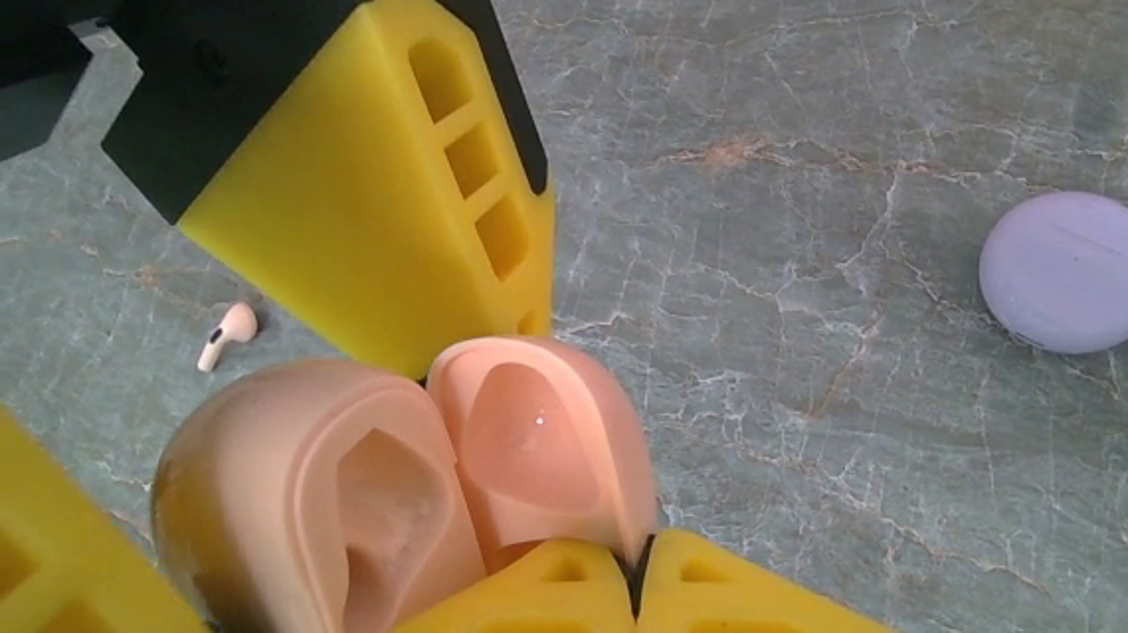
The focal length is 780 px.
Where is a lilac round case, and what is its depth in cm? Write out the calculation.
Position in the image: (1071, 260)
Opposite edges: (1072, 192), (1072, 353)
Apparent size = 353 - 192 = 161 px
Physical size ~ 4.8 cm
Depth = focal length * physical size / apparent size = 780 * 4.8 / 161 = 23.3 cm
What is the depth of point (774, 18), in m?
0.303
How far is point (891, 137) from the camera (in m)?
0.273
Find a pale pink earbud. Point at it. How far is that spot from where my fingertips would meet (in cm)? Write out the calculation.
Where the fingertips would meet: pixel (644, 573), depth ~ 9.3 cm
Pale pink earbud: pixel (240, 323), depth ~ 31.5 cm
Ahead = object depth - fingertip depth = 31.5 - 9.3 = 22.2 cm
Right of the fingertips ~ -16.4 cm
Down from the fingertips ~ -1.8 cm
Total distance = sqrt(ahead**2 + right**2 + down**2) = sqrt(22.2**2 + (-16.4)**2 + (-1.8)**2) = 27.7 cm
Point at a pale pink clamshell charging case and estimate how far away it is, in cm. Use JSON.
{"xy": [313, 521], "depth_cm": 6.7}
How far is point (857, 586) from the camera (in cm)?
22.9
